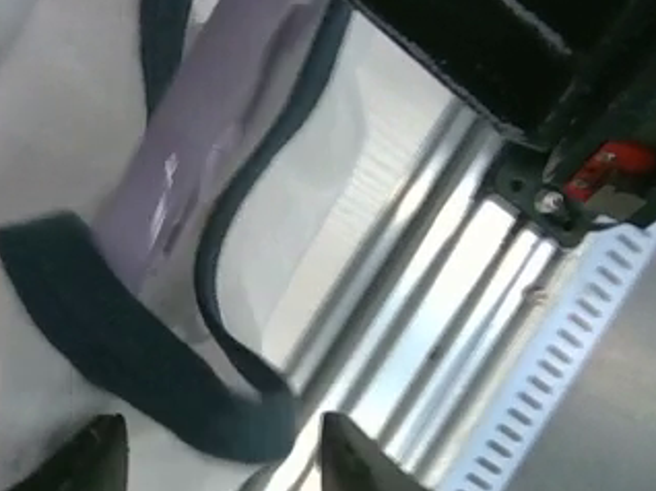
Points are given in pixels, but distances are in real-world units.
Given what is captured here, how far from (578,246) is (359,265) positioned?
13.4cm

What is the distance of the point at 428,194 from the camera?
0.452m

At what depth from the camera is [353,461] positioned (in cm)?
11.6

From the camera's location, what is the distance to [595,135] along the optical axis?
0.398 ft

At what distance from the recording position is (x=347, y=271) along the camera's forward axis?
436 millimetres

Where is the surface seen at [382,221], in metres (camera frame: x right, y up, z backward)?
(0.028, 0.012, -0.441)

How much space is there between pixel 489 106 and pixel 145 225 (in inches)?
2.67

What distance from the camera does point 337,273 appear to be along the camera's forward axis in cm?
43.3

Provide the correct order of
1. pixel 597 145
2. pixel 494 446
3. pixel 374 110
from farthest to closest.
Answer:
pixel 494 446 > pixel 374 110 > pixel 597 145

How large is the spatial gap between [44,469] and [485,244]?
1.250 feet

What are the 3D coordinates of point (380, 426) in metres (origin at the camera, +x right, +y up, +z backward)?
(0.029, -0.101, -0.450)

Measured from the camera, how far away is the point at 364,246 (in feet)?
1.438

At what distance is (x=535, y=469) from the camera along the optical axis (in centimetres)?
48.7

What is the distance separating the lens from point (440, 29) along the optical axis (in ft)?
0.469

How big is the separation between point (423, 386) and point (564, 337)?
91 mm

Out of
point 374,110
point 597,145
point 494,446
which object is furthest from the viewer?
point 494,446

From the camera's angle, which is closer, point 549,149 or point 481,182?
point 549,149

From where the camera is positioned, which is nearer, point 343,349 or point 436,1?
point 436,1

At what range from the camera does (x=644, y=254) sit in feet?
1.651

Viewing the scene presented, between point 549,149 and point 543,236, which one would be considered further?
point 543,236

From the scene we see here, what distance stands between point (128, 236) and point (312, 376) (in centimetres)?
28.6

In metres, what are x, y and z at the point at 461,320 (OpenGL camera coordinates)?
(0.073, -0.043, -0.463)
